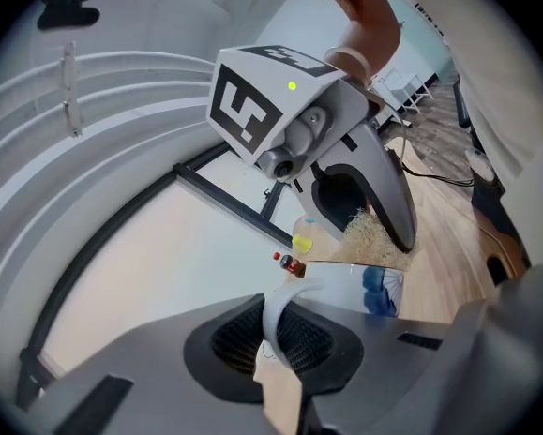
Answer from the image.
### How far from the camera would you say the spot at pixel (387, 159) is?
7.1 cm

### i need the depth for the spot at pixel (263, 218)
117.6 cm

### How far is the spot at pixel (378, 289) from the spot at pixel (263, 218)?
110.9 cm

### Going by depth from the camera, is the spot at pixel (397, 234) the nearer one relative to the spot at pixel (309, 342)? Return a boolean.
false

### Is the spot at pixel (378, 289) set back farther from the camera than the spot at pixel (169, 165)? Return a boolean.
false

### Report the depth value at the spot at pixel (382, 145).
7.1 cm

